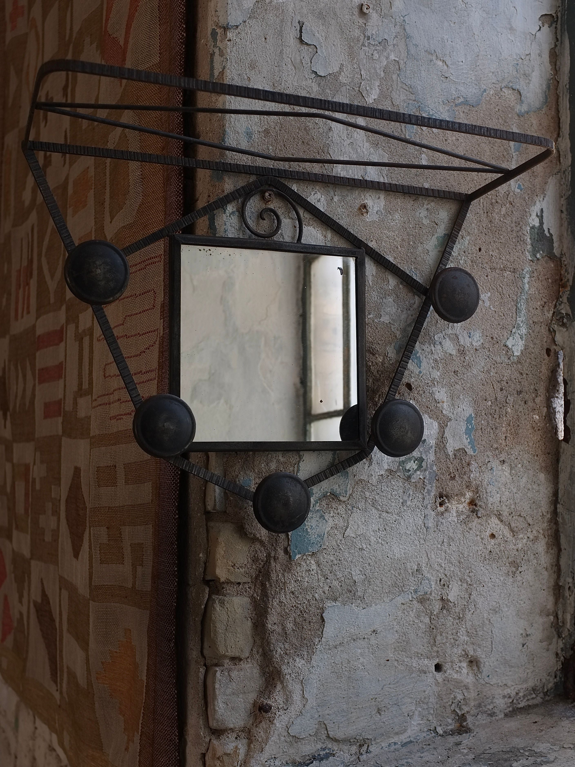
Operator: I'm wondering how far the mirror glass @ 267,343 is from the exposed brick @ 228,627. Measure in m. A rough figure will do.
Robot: Approx. 0.3 m.
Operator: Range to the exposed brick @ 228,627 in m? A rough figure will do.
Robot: Approx. 1.3 m.
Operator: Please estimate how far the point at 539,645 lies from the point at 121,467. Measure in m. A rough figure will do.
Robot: Approx. 0.5 m.
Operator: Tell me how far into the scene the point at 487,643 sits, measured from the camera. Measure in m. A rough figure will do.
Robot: Approx. 1.4 m.
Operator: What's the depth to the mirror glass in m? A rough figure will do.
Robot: Approx. 1.3 m.
